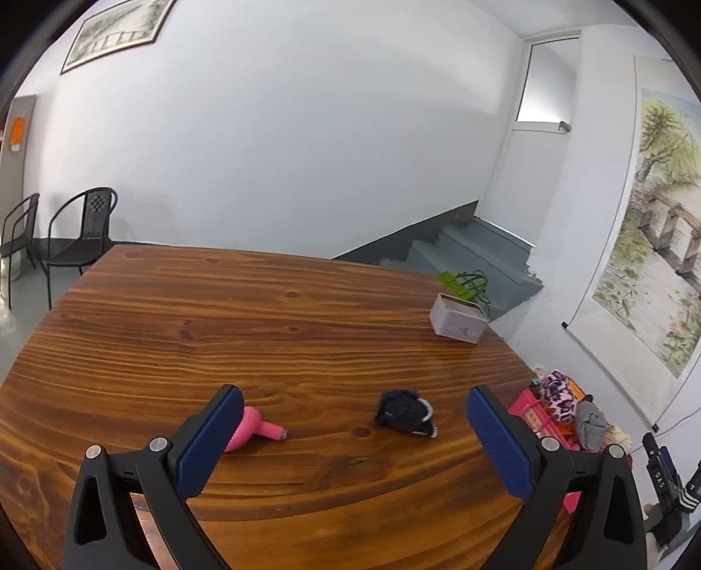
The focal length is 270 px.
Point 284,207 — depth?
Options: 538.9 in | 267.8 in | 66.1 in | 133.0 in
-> 66.1 in
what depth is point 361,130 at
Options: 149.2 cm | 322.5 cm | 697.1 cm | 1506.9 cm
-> 149.2 cm
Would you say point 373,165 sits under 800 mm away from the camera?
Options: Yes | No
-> No
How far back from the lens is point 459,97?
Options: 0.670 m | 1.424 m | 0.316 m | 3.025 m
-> 1.424 m
